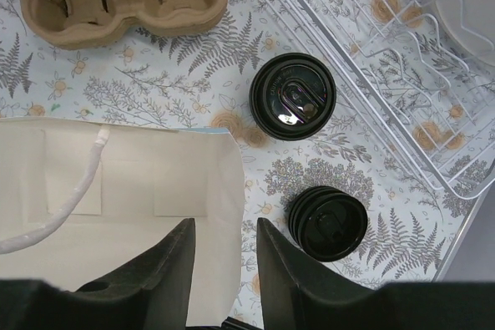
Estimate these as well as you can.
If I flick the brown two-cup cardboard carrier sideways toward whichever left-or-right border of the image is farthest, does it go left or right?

right

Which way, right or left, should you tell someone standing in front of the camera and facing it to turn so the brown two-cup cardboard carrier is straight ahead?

right

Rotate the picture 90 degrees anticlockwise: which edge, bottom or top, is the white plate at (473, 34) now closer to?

top

